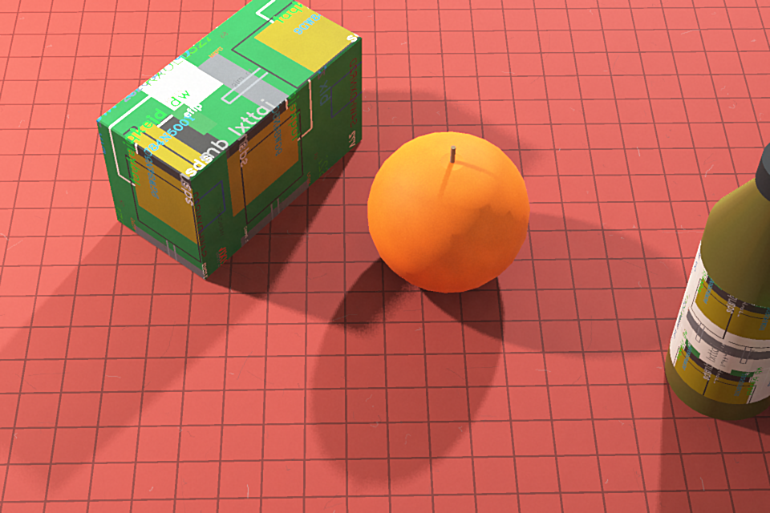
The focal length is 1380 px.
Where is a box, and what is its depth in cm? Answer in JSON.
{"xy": [233, 131], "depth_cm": 68.5}
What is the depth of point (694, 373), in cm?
66.2
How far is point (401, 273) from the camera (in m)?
0.697
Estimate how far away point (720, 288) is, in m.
0.611
